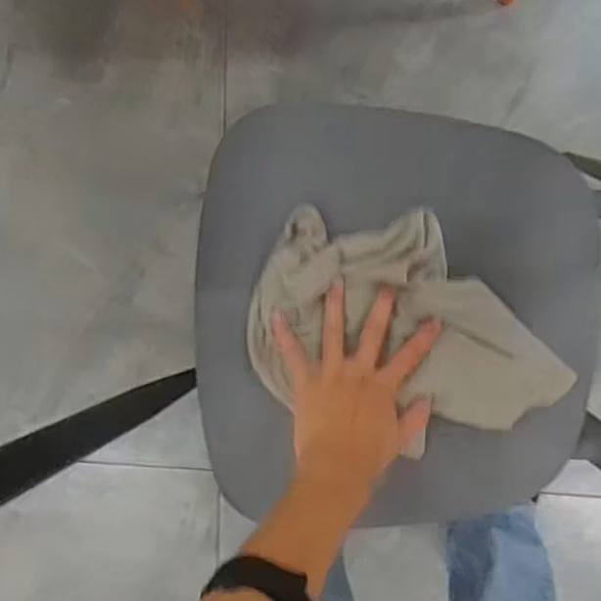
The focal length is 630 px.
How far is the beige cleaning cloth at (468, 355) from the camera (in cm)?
58.7
